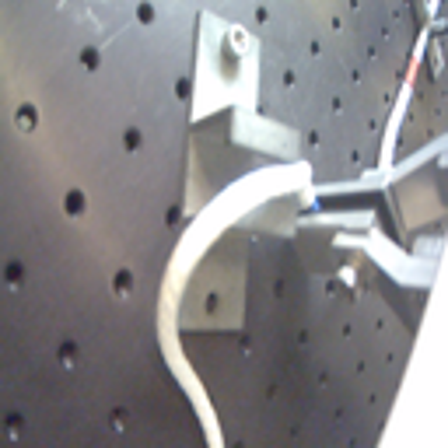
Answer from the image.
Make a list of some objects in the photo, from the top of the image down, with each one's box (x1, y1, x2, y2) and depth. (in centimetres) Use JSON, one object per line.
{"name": "metal mounting bracket", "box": [178, 10, 301, 332], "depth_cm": 10.5}
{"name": "silver hex bolt", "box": [224, 24, 252, 60], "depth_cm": 13.4}
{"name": "white cable", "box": [378, 24, 430, 172], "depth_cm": 19.4}
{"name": "white cable", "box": [158, 161, 312, 448], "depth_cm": 10.2}

